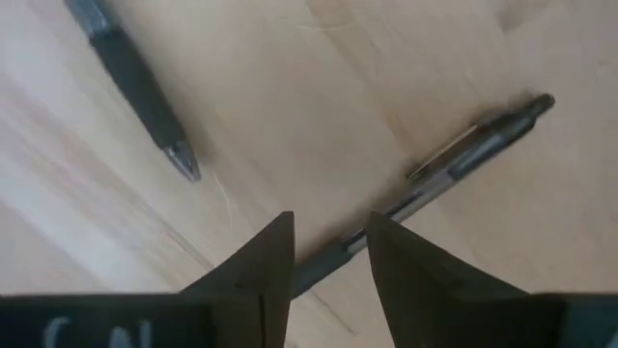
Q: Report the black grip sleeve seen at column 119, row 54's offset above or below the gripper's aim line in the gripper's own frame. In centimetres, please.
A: 5.6 centimeters up.
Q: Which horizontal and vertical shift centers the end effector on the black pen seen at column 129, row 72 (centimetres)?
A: 7.1 centimeters to the left, 5.1 centimeters up.
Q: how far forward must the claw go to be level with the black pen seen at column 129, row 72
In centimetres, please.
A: 1.4 centimeters.
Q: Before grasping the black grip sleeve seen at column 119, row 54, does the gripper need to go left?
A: Yep.
